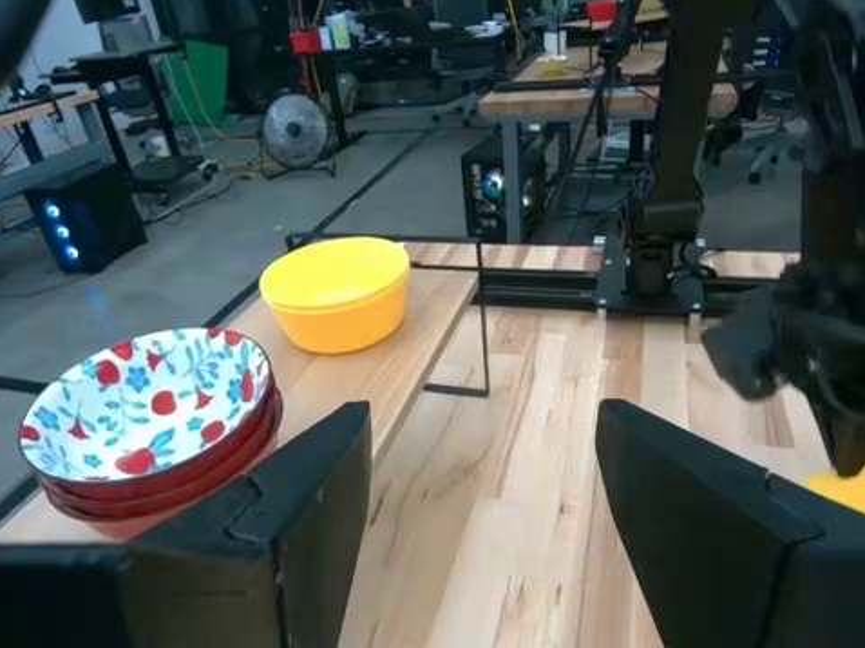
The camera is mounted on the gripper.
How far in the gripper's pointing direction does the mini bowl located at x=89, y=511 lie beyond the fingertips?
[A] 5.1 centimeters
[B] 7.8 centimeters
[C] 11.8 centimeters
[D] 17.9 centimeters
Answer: [C]
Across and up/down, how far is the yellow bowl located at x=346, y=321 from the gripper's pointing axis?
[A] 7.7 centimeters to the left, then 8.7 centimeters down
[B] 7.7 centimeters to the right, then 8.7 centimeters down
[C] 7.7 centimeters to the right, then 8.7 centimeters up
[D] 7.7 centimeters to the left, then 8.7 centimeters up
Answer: [A]
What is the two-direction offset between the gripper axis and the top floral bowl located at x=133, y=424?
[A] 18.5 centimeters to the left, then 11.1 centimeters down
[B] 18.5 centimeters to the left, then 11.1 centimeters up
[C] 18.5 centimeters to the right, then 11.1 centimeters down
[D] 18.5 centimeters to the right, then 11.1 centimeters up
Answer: [A]
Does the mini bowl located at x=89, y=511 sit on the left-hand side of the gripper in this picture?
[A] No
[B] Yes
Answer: [B]
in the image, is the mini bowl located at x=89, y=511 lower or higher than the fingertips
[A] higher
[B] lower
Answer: [B]
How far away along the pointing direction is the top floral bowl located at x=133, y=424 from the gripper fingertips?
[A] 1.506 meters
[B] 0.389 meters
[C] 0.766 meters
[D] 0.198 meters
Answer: [D]
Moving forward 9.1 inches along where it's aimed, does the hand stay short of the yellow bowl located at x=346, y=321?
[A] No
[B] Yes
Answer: [B]
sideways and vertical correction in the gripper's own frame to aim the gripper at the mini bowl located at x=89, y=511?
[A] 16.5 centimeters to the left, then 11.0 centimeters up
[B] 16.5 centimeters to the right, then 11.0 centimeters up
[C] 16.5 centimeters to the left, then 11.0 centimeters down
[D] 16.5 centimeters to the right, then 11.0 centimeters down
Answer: [C]
